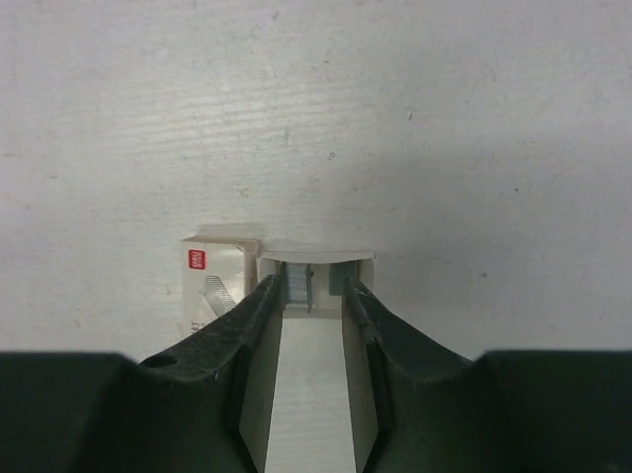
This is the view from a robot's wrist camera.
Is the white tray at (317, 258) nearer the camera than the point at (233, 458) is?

No

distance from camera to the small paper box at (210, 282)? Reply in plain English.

The estimated depth of the small paper box at (210, 282) from the camera is 0.182 m.

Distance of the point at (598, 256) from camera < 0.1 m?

No

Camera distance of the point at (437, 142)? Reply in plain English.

The point at (437, 142) is at a depth of 0.183 m.

